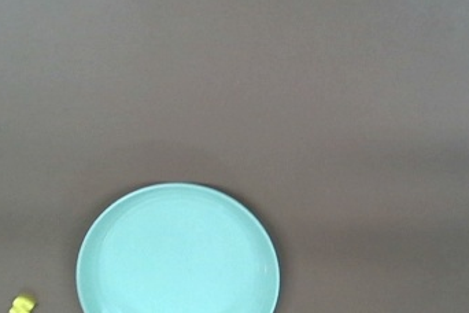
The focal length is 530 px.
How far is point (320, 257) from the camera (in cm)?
53.8
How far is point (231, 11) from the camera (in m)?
0.480
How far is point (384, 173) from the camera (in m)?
0.518
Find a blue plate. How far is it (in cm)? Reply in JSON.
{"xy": [176, 262], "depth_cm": 53.4}
